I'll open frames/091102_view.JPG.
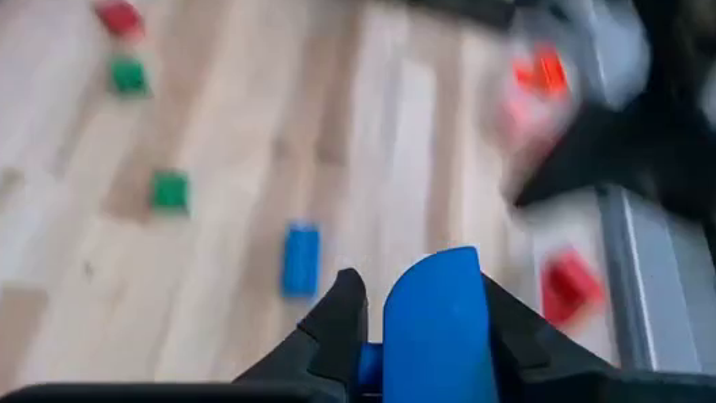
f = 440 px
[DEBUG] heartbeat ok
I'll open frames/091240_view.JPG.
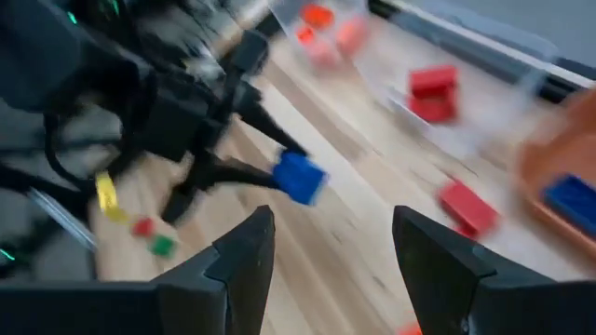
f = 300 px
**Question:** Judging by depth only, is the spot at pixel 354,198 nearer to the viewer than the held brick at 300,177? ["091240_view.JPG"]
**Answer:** no

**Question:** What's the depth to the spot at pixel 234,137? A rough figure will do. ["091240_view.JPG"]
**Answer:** 582 millimeters

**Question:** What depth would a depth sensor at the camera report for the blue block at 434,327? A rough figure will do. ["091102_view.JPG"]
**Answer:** 82 millimeters

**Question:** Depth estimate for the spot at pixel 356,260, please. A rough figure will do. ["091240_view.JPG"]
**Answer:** 383 millimeters

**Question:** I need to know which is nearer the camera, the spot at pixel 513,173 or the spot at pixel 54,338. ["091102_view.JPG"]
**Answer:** the spot at pixel 54,338

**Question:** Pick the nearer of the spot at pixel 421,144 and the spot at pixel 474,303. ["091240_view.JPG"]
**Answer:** the spot at pixel 474,303

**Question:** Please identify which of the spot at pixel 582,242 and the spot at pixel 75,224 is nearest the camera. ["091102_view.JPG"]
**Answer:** the spot at pixel 75,224

